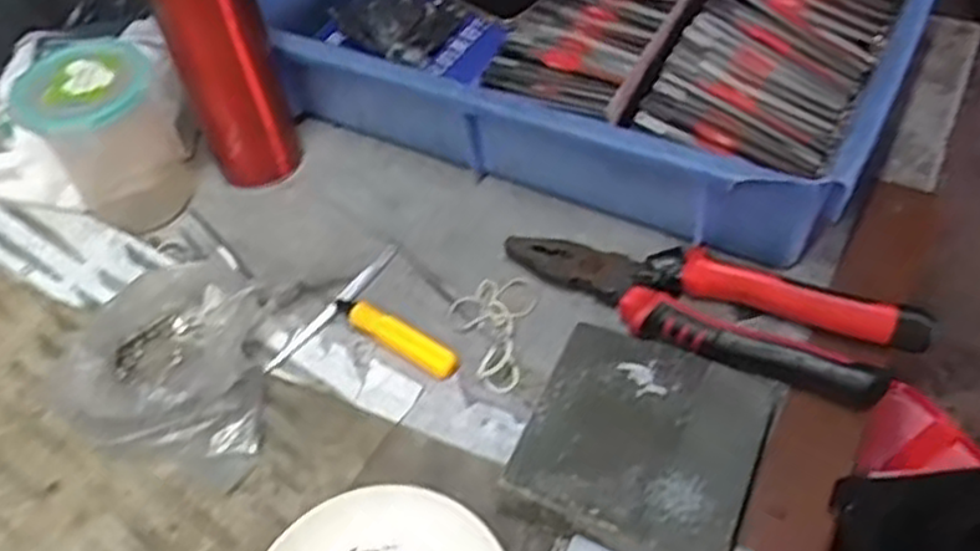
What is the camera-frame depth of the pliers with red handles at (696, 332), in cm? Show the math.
Edge pixels: (507, 238), (922, 351)
Real span across the view ~ 23.3 cm
Span in pixels = sqrt((922 - 507)**2 + (351 - 238)**2) = 430 px
Focal length ~ 870 px
Depth = focal length * real span / span in pixels = 870 * 23.3 / 430 = 47.1 cm
